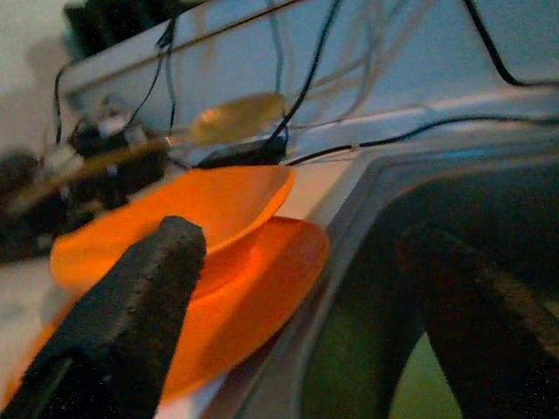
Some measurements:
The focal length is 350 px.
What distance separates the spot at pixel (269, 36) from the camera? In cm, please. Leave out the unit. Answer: 46.8
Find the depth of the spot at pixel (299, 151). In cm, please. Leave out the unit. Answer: 52.3
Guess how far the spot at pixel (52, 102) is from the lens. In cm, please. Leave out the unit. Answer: 70.9
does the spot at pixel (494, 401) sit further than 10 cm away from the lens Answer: No.
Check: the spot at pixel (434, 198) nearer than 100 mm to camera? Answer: No.
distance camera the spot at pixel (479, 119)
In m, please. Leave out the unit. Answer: 0.407
